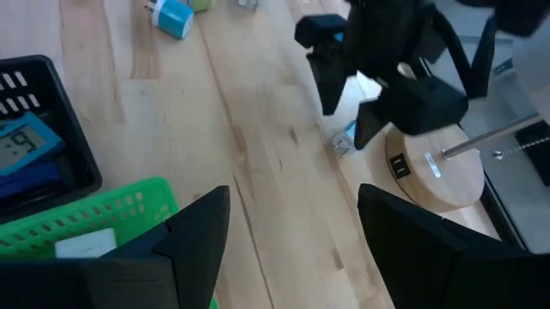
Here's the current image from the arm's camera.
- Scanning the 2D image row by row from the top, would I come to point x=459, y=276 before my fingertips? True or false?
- False.
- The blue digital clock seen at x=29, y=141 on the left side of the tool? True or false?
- true
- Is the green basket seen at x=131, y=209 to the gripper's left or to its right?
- Hmm, left.
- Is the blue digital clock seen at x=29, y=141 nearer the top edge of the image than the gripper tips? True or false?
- True.
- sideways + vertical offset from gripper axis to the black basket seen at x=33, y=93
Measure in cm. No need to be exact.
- Move 20 centimetres left and 2 centimetres up.
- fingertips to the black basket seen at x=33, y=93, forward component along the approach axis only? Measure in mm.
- 125 millimetres more.
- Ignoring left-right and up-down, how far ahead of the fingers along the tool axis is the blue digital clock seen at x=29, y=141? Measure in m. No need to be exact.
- The blue digital clock seen at x=29, y=141: 0.11 metres.
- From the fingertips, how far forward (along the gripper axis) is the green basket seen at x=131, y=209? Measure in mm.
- Roughly 89 millimetres ahead of the tips.
